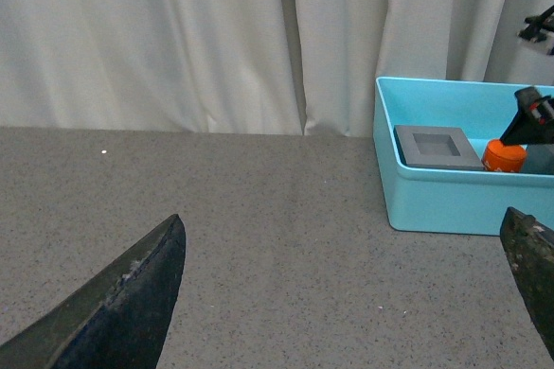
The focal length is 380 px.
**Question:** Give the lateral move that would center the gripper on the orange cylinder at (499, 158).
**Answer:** Probably 9.3 inches to the right.

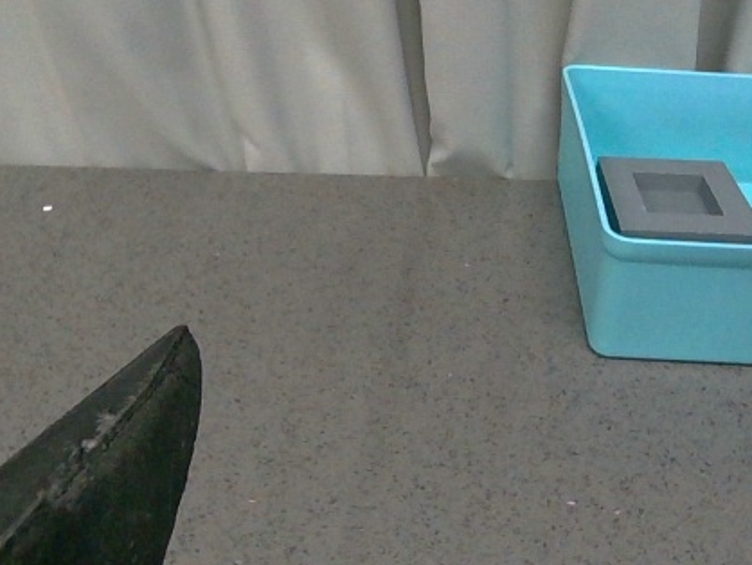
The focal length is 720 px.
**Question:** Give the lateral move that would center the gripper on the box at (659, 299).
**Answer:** Probably 5.1 inches to the right.

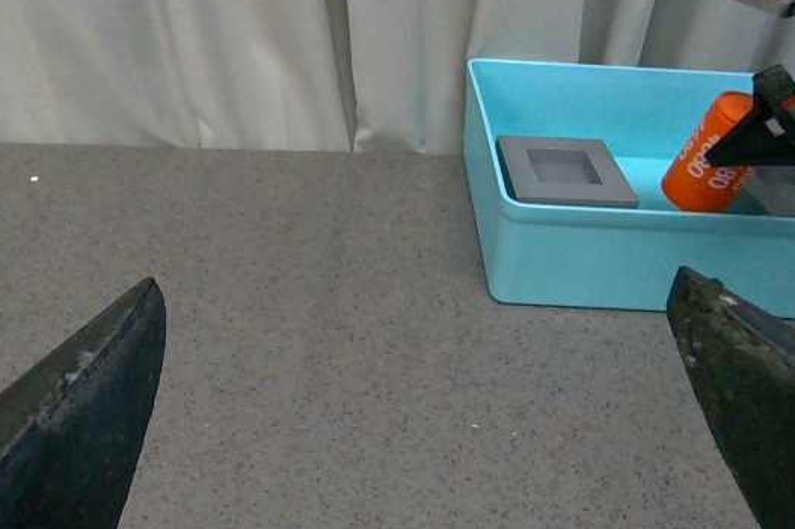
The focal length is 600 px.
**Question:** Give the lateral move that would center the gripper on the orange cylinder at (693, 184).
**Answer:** Probably 9.4 inches to the right.

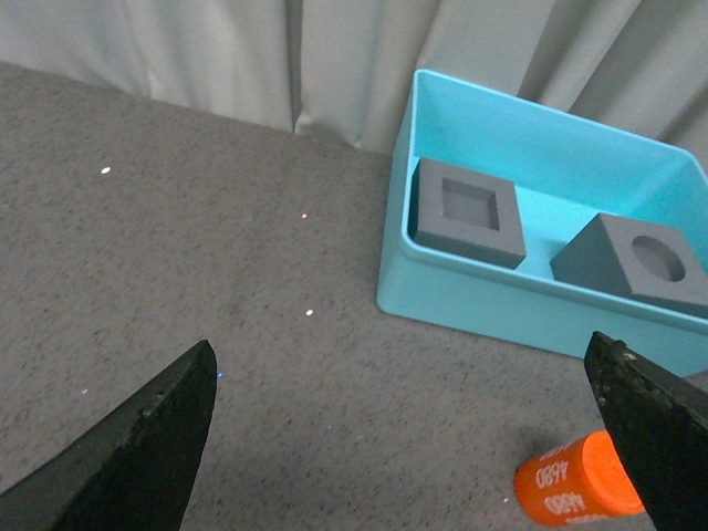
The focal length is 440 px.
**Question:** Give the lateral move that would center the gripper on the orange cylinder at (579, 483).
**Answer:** Probably 4.9 inches to the right.

